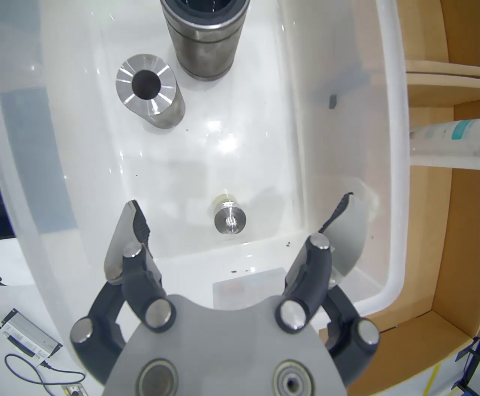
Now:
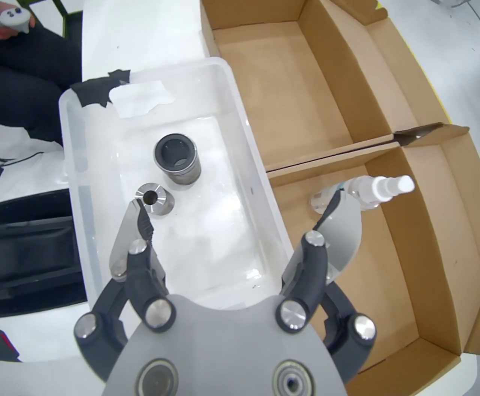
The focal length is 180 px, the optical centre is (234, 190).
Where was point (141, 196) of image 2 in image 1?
[128, 79]
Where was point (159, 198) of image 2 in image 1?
[165, 86]
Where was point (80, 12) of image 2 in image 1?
out of view
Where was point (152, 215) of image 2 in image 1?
[148, 125]
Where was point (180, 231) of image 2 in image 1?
[193, 156]
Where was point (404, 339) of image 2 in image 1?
[417, 310]
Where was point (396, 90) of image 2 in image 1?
out of view
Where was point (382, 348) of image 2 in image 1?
[396, 317]
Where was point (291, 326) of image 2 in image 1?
on the gripper
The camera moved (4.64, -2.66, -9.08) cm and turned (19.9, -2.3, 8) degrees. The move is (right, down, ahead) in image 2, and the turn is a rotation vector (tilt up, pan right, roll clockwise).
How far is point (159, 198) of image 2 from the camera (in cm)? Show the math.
Same point in image 1: (165, 86)
Lens distortion: small
With the camera's turn undone = (165, 86) rotated by (-19.9, 2.3, -8) degrees = (172, 167)
Disparity in y = 167 - 198 = -31 px
Pixels from centre = 167 - 190 = -23 px
Depth = (focal length * move down - pixels from centre * move ahead) / disparity = (180 * (-2.66) - (-23) * (-9.08)) / (-31) = (-478.8 - 208.84) / (-31) = -687.64 / (-31) = 22.2 cm
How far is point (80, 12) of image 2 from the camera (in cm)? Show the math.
Same point in image 1: out of view, so can't triangulate
Depth by eye: about 83.3 cm
